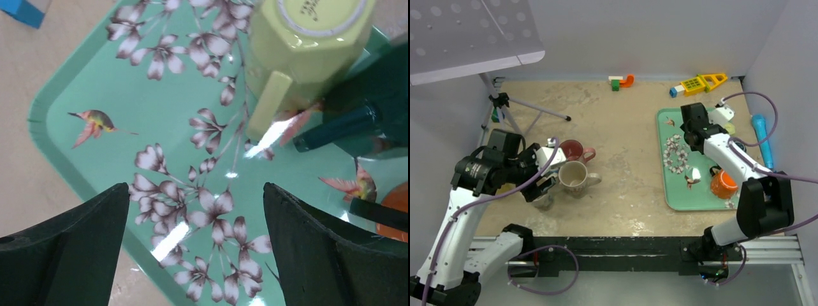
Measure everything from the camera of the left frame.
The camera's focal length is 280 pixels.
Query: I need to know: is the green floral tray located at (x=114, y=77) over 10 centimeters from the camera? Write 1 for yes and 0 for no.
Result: 1
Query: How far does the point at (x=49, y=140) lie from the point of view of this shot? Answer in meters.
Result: That's 0.298 meters.
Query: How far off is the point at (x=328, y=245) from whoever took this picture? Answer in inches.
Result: 3.0 inches or so.
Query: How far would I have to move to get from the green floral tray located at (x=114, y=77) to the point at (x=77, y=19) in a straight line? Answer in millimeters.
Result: The distance is about 86 millimeters.
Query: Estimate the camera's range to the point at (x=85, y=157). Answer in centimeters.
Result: Maybe 29.3 centimeters.
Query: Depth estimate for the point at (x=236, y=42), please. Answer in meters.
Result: That's 0.275 meters.
